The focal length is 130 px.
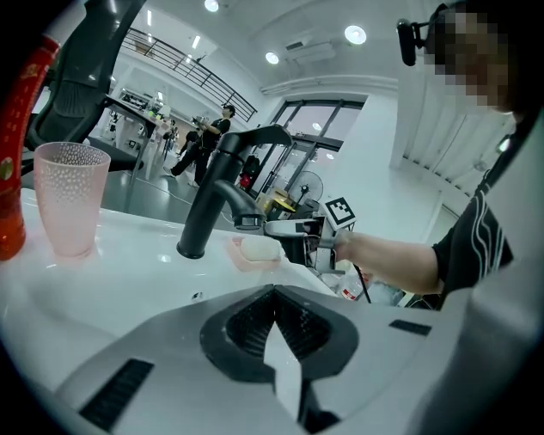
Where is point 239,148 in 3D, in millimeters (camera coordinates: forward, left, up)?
(138, 38, 81)

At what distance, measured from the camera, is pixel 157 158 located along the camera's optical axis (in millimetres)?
2457

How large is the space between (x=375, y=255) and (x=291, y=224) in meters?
0.19

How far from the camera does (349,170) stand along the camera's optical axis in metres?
2.43

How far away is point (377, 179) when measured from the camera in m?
2.06

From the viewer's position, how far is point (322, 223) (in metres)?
0.25

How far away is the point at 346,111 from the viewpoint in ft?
9.70

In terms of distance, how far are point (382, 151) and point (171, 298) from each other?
133.74 inches

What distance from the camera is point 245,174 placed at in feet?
14.50

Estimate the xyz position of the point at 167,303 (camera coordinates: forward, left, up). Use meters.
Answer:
(0.101, 0.113, -0.093)

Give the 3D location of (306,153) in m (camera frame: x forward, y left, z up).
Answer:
(3.474, -0.993, 1.863)

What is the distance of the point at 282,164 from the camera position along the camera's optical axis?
4.04 meters

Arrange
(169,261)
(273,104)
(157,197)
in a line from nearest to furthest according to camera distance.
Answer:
(169,261)
(157,197)
(273,104)

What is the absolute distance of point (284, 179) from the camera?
3855 mm

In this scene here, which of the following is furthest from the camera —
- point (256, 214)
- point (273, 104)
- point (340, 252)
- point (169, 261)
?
point (273, 104)

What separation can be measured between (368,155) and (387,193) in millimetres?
928

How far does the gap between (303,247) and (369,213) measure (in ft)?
8.25

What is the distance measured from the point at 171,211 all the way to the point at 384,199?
3.22m

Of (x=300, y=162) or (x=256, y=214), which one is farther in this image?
(x=300, y=162)

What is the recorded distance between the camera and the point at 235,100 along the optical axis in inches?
168.78

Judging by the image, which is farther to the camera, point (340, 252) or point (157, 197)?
point (157, 197)

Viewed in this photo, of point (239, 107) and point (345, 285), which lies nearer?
point (345, 285)

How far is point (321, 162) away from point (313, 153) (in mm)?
424
